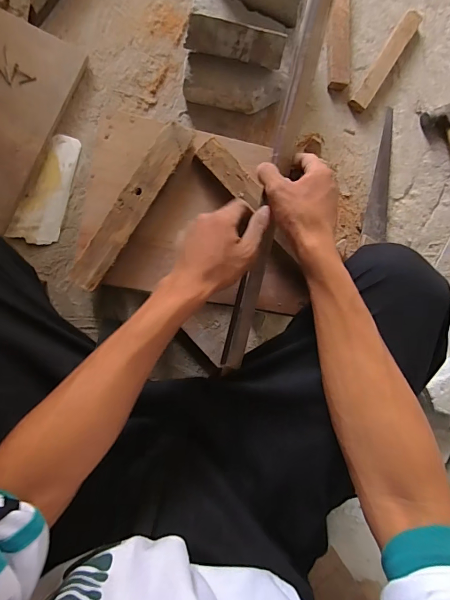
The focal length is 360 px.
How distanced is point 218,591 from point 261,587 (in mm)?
39

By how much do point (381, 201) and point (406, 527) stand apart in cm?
62.1

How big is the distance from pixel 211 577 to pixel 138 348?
0.23m

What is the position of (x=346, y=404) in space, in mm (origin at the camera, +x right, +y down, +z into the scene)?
(109, 93, 333)

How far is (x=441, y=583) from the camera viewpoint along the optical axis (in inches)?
9.42

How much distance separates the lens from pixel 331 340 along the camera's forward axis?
0.35 m

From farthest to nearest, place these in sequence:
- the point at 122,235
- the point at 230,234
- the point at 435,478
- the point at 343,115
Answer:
the point at 343,115 > the point at 122,235 > the point at 230,234 > the point at 435,478

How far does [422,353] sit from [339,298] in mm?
126

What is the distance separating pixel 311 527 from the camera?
1.306 ft

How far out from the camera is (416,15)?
0.75m

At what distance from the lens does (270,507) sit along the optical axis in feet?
1.32

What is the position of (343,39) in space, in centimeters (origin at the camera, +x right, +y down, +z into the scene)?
(24.0, -52.9, 73.6)

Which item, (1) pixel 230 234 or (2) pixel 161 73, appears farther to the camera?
(2) pixel 161 73

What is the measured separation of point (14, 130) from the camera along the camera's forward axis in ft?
2.04

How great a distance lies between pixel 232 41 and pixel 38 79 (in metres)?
0.36

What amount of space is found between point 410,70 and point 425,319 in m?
0.67

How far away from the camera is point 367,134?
2.507ft

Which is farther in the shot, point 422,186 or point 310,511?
point 422,186

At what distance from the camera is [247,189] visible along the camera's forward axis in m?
0.47

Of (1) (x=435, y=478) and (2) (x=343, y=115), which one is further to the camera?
(2) (x=343, y=115)

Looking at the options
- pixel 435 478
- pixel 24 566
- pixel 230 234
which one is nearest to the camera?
pixel 24 566

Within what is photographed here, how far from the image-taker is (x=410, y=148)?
78.0 cm

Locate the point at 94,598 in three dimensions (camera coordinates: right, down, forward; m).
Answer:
(-0.094, 0.213, 0.258)
